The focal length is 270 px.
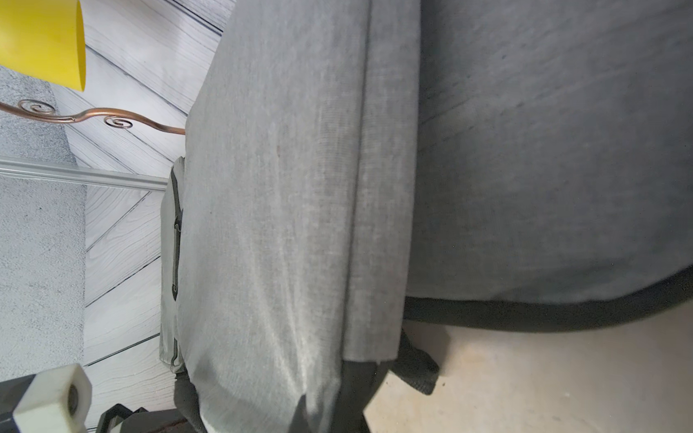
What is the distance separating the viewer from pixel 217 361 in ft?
0.591

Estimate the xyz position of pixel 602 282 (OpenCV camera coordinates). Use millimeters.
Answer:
(80, 20, 90)

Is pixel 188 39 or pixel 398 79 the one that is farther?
pixel 188 39

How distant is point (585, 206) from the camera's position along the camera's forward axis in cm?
8.9

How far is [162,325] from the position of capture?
0.585 m

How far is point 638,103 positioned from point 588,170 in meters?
0.018

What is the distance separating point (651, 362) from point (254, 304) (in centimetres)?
14.8

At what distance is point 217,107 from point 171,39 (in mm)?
279

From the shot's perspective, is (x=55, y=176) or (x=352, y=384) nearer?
(x=352, y=384)

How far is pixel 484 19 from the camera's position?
0.343 feet

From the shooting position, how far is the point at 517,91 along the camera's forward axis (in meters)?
0.099

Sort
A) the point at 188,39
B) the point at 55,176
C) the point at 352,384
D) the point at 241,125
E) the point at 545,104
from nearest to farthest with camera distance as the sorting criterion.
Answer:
the point at 352,384 → the point at 545,104 → the point at 241,125 → the point at 188,39 → the point at 55,176

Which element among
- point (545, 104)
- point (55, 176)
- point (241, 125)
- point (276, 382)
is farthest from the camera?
point (55, 176)

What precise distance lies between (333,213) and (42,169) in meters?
0.864

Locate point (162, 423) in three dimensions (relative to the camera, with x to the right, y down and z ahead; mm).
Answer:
(-136, 143, 185)

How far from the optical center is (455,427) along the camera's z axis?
127 millimetres

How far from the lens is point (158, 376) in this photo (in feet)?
2.106

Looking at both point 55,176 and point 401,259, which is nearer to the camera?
point 401,259

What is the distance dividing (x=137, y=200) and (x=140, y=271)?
7.04 inches

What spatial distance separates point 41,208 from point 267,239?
0.869m

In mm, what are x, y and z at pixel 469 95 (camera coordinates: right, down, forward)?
(44, -40, 106)

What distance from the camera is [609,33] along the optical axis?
8.7 cm

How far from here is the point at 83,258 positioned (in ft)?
2.140
